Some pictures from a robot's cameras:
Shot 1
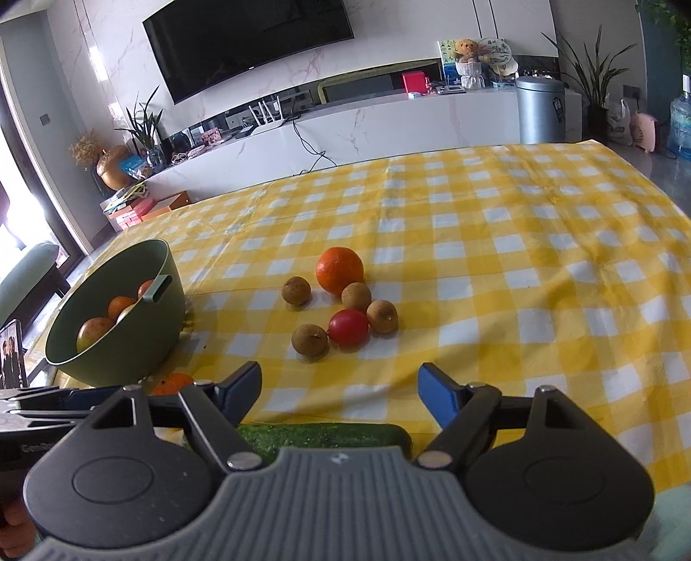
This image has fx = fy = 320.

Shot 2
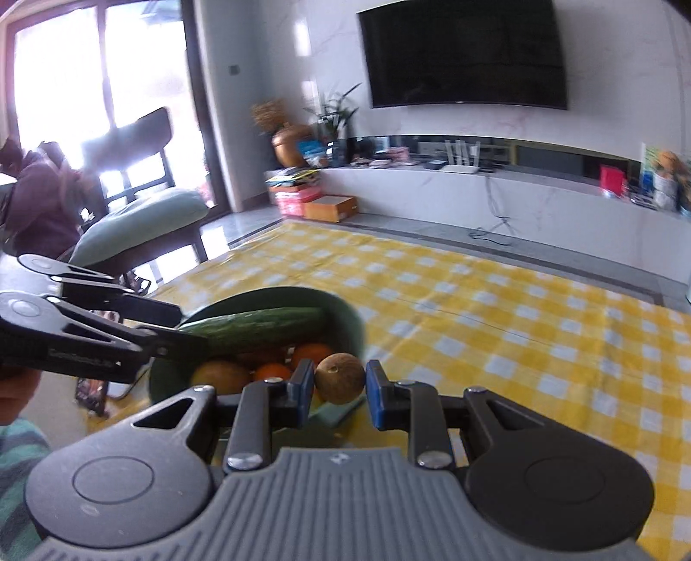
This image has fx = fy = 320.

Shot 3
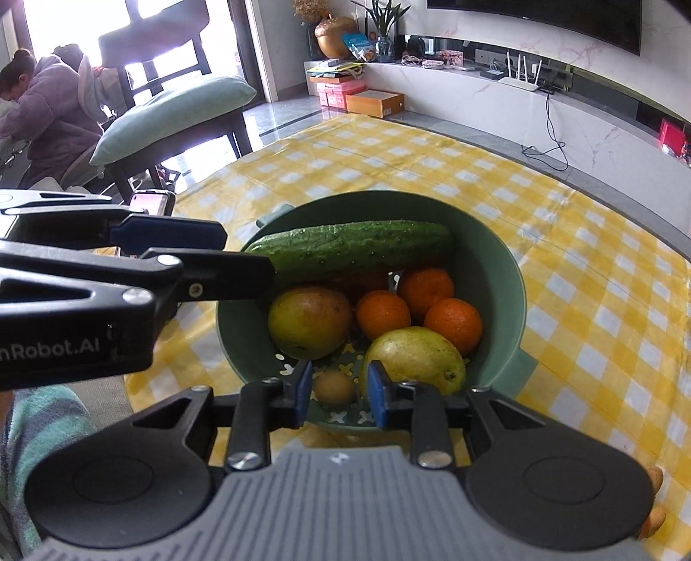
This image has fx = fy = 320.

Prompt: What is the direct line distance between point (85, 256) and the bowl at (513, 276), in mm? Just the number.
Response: 218

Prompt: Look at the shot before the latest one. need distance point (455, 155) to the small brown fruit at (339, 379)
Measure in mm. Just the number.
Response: 1903

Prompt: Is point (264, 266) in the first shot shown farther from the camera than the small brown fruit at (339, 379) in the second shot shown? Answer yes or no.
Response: Yes

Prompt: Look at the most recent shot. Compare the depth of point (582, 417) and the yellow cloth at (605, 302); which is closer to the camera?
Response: point (582, 417)

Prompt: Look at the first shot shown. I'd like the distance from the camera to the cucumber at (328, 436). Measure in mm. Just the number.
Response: 168

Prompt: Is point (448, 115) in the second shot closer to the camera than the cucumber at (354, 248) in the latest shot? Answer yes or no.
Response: No

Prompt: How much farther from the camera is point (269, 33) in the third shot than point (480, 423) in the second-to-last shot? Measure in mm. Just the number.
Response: 1821

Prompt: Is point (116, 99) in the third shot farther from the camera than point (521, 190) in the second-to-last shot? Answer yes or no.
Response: No

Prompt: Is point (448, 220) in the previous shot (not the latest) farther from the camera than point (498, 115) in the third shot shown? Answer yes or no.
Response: Yes

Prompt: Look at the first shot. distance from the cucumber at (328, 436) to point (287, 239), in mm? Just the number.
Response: 295

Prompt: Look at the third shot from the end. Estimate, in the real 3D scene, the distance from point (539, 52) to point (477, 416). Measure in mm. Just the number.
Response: 2145

